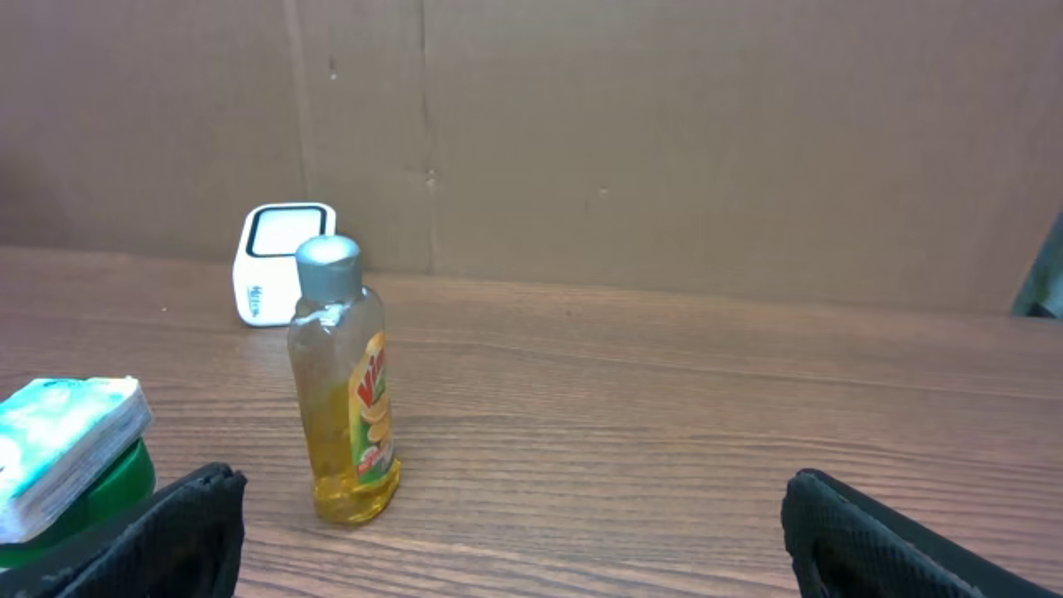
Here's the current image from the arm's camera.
Input: Is the yellow bottle too wide for a parallel gripper with a 8.7 cm stroke?
Output: nope
Input: If the robot picked up the white barcode scanner, which way would it have to carry it in the image to reach the yellow bottle, down or up?
Output: down
Input: Can you tell whether the yellow bottle is farther from the camera or closer to it than the white barcode scanner?
Output: closer
